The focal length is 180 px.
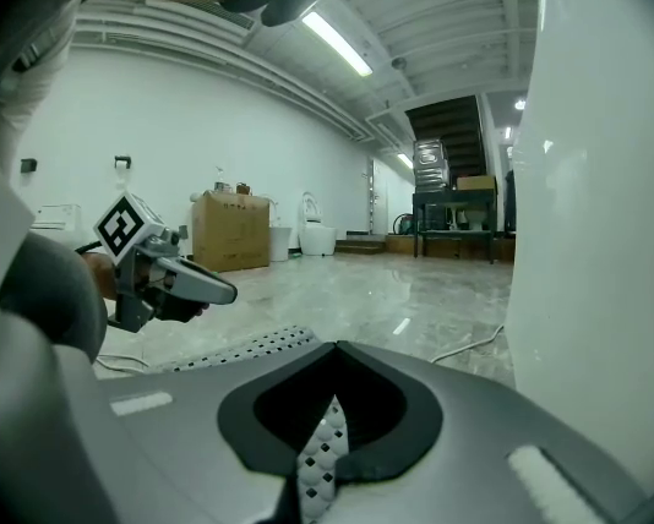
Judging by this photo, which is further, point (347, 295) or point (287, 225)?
point (287, 225)

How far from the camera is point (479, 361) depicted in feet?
1.063

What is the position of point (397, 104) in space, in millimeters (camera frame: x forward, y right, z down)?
(2336, 1165, -2645)

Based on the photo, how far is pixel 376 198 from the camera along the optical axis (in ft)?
14.484

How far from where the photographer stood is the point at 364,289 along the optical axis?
0.940 meters

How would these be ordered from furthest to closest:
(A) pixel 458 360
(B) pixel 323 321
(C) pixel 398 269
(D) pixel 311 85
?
(D) pixel 311 85 → (C) pixel 398 269 → (B) pixel 323 321 → (A) pixel 458 360

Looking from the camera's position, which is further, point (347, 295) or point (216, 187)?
point (216, 187)

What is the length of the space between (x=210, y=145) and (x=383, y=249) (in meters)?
2.859

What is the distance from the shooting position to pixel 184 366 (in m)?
0.258

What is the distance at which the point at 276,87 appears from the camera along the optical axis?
1.989 metres

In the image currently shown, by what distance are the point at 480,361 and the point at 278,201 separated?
266.1 cm

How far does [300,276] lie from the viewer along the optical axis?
4.186 ft

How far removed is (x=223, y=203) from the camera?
4.251 ft

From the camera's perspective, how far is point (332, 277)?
1.243 metres

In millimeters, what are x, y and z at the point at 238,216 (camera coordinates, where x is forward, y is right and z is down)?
(1395, -728, -368)

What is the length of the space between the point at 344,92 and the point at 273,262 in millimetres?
3055

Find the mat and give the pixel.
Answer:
(321,454)

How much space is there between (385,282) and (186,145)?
7.874 feet
